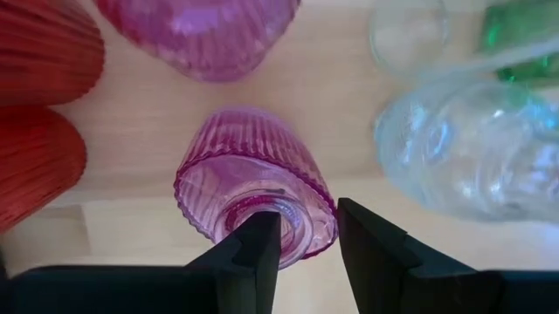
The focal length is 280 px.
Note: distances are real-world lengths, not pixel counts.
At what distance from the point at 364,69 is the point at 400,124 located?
0.142 ft

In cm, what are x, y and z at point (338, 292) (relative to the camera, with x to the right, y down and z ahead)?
(5.4, 12.8, 27.1)

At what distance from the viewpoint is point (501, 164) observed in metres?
0.116

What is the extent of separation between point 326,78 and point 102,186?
14.8 centimetres

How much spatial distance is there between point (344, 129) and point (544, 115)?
0.097 metres

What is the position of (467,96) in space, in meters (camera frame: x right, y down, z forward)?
(0.087, -0.030, 0.131)

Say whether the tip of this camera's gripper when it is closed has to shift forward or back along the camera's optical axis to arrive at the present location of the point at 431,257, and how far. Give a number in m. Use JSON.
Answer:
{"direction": "back", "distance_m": 0.048}

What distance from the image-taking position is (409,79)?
0.183 m

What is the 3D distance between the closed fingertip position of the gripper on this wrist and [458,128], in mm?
79

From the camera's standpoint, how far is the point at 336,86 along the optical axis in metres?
0.177

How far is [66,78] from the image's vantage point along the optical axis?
0.409ft

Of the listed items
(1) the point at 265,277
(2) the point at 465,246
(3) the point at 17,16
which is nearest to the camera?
(1) the point at 265,277

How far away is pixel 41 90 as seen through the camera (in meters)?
0.114

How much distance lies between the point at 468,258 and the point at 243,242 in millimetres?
314

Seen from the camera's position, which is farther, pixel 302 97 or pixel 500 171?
pixel 302 97

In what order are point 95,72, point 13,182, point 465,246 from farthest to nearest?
point 465,246 → point 95,72 → point 13,182

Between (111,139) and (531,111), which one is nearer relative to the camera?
(531,111)

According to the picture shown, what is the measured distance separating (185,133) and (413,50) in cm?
15.1

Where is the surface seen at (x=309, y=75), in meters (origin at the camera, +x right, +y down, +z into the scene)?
(0.017, -0.051, 0.172)

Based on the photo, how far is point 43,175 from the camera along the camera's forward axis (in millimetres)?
128

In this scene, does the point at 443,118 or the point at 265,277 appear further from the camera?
the point at 443,118

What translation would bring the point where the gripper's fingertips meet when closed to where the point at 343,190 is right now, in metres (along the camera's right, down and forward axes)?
(0.033, 0.003, 0.088)

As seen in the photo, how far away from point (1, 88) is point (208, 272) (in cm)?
10.8

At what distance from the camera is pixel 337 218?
0.344 feet

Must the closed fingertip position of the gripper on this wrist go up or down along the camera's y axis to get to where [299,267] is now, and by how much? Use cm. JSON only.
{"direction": "down", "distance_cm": 7.9}

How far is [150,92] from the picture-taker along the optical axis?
0.158 meters

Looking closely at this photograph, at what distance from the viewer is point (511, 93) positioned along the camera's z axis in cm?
12.4
